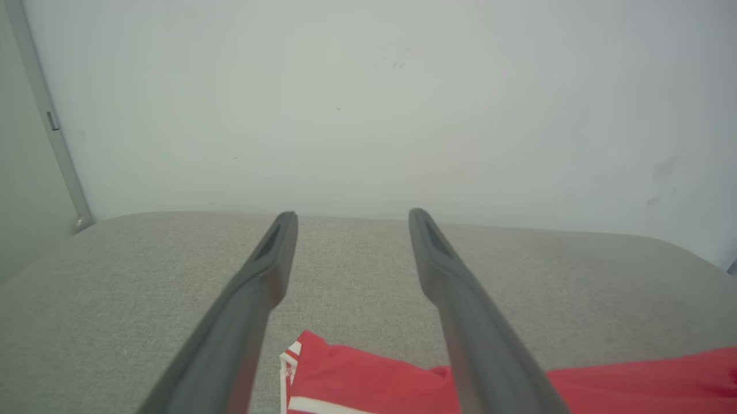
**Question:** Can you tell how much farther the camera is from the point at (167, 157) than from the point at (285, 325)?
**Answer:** Looks like 32.1 cm.

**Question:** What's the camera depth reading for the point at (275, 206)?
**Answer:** About 65.3 cm from the camera.

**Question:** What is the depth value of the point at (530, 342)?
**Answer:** Estimated at 27.9 cm.

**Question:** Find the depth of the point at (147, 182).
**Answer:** Its depth is about 61.6 cm.

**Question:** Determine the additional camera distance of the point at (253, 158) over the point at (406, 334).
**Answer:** 32.9 cm more distance.

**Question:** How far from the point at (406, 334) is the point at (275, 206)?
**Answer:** Around 46.6 cm, point to point.

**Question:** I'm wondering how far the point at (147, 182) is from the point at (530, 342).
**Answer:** They're about 75.6 cm apart.

